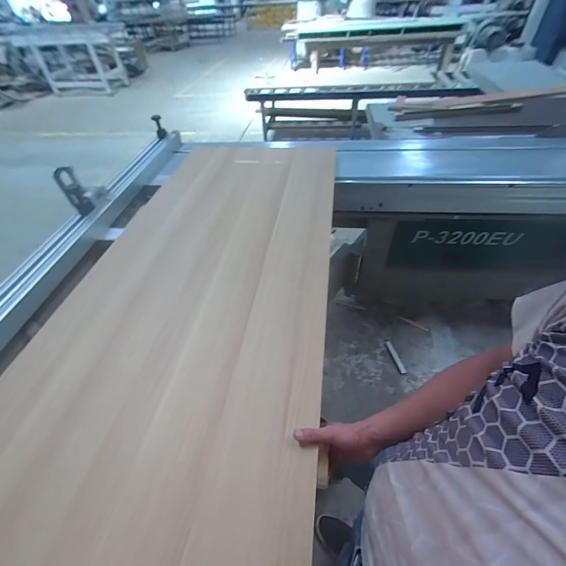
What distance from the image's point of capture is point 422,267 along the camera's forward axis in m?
1.558

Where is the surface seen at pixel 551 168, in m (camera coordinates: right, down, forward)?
(1.215, -0.518, 1.306)

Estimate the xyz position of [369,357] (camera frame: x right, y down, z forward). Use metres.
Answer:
(0.479, 0.415, 1.598)

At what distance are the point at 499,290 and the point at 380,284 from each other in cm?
63.3

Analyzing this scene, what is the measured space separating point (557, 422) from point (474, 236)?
1.395m

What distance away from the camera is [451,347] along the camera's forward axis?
1585 millimetres

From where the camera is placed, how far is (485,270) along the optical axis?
151.3cm

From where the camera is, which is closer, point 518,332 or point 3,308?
point 518,332

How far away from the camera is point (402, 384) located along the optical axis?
4.829ft

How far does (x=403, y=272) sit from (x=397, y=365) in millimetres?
503

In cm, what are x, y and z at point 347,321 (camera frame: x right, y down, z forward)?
(39.3, 23.8, 176.7)

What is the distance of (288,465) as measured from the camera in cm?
49.2

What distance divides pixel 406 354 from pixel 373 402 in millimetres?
346

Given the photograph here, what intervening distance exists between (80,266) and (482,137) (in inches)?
70.99

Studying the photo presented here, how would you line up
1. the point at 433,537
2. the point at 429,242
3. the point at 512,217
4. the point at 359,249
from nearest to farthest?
the point at 433,537 → the point at 512,217 → the point at 429,242 → the point at 359,249

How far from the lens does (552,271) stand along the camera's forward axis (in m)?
1.450

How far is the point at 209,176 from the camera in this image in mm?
1324

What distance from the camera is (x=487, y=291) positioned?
1.606 meters

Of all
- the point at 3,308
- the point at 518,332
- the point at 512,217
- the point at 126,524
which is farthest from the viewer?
the point at 512,217

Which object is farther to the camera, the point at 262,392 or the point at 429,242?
the point at 429,242

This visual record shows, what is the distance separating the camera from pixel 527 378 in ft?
0.791

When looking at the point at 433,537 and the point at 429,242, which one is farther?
the point at 429,242

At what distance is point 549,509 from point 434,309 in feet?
5.530
